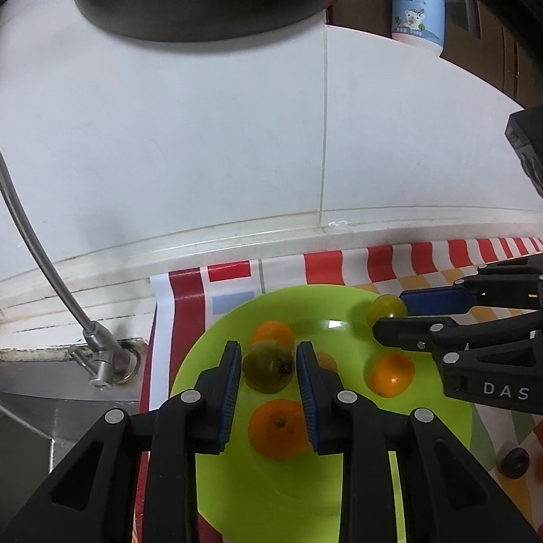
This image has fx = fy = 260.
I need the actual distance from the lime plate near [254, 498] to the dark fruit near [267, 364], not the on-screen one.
They're about 9.2 centimetres apart.

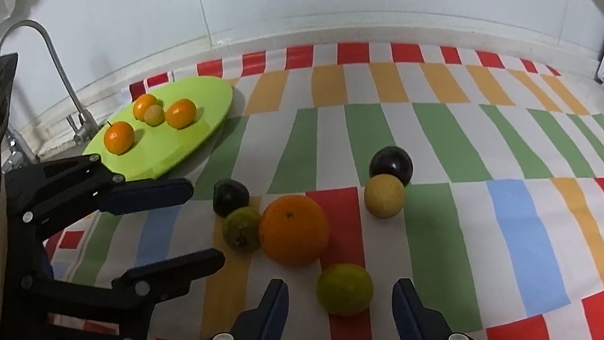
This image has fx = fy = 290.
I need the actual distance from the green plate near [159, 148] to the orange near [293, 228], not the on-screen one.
They're about 20.8 centimetres apart.

